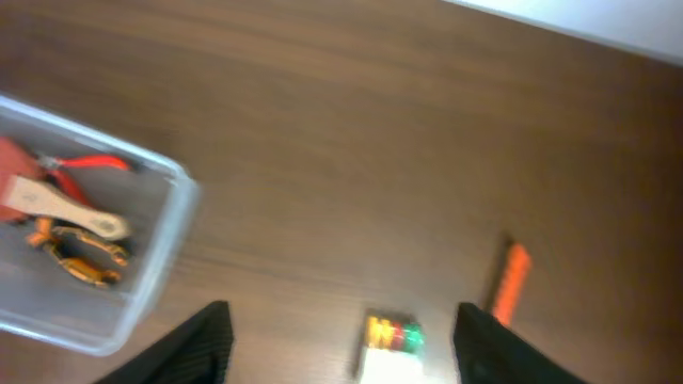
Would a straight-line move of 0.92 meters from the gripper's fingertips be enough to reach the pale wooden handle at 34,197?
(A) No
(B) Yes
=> B
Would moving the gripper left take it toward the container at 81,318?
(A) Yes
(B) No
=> A
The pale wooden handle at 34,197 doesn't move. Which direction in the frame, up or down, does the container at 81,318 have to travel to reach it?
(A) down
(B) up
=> B
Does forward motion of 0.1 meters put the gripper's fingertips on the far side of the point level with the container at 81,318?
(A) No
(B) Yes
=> A
